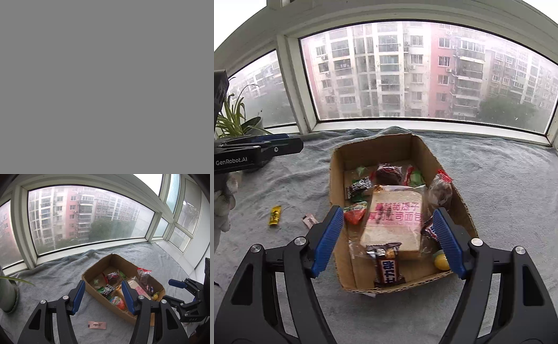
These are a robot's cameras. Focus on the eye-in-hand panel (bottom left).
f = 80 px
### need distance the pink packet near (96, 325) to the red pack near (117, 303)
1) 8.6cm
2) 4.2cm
1

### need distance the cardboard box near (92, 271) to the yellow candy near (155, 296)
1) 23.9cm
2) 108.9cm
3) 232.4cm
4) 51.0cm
1

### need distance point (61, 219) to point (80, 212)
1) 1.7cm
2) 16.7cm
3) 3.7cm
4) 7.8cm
4

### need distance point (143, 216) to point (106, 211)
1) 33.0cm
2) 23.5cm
1

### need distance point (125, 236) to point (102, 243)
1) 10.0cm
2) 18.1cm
2

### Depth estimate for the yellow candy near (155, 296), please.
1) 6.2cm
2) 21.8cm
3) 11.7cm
2

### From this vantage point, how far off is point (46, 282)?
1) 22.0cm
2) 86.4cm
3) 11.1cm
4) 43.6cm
1

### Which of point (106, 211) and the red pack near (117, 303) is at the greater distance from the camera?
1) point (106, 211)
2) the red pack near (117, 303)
1

